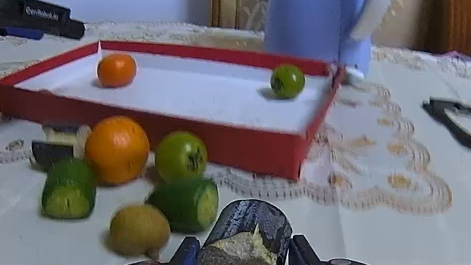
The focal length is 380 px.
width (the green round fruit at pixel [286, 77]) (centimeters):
3.4
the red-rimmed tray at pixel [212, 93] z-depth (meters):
0.394
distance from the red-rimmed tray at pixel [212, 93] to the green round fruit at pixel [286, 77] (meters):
0.079
